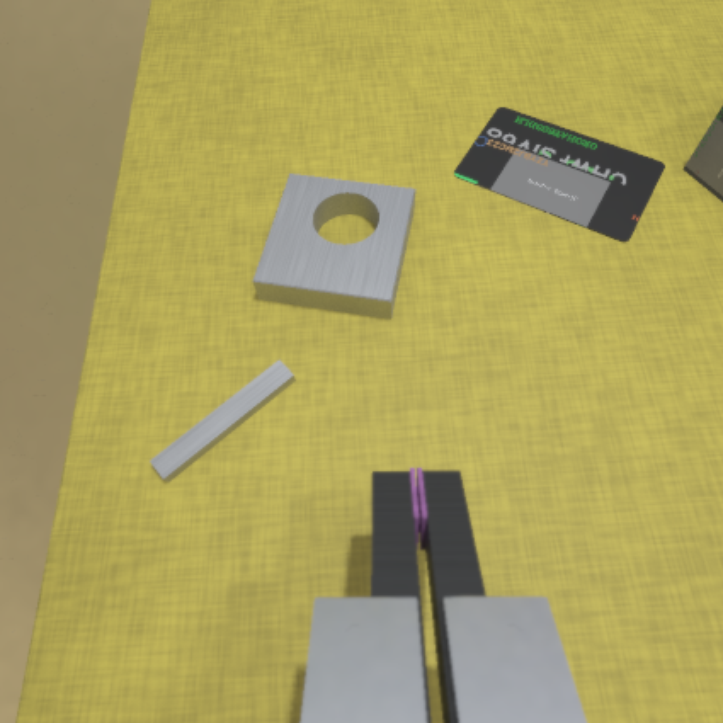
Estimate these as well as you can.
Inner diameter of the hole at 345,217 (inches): 1.1 inches
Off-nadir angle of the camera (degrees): 28°
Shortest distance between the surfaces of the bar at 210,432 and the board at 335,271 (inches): 1.1 inches
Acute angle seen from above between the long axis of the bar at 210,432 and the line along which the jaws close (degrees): 42°
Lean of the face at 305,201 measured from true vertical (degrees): 90°
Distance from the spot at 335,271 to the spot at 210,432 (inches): 3.2 inches
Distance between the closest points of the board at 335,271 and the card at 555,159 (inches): 1.1 inches
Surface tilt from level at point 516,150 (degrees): 0°
